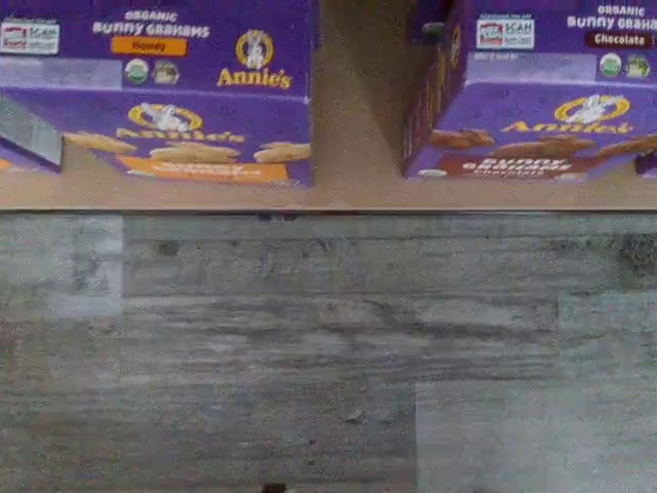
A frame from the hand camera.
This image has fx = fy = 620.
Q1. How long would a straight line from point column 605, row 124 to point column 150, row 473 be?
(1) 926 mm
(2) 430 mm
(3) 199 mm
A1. 2

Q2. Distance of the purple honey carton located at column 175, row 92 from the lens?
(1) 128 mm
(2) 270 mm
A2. 2

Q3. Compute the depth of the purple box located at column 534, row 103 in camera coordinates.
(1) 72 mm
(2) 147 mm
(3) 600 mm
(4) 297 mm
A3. 4

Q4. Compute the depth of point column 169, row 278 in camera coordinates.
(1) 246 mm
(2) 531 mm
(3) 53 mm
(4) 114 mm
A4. 2

